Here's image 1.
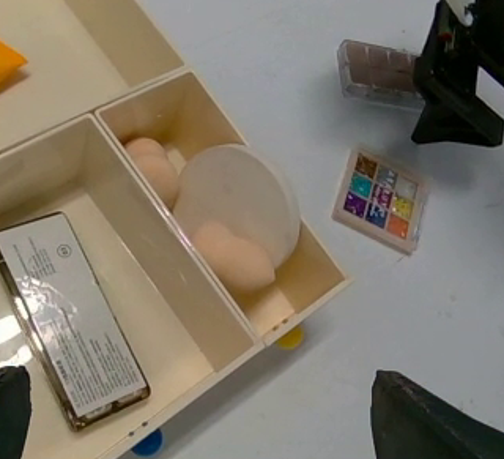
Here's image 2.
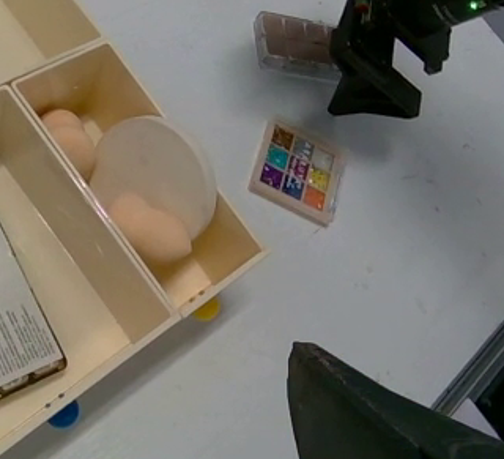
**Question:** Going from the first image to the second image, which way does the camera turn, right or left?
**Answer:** right

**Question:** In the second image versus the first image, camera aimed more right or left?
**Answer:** right

